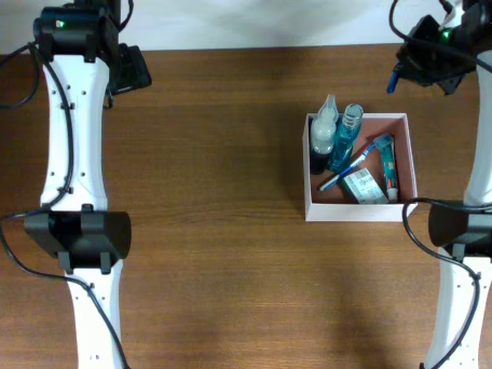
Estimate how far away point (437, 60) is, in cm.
66.9
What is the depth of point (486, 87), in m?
0.565
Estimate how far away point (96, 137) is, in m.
0.582
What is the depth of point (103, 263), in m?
0.617
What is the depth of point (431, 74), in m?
0.693
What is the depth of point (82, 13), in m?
0.565
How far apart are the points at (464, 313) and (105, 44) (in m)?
0.566
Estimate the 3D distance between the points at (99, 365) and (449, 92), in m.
0.614
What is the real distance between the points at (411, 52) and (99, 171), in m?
0.446
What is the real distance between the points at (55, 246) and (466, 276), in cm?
51.6
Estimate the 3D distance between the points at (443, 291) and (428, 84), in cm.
29.6
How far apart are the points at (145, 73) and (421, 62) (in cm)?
41.5
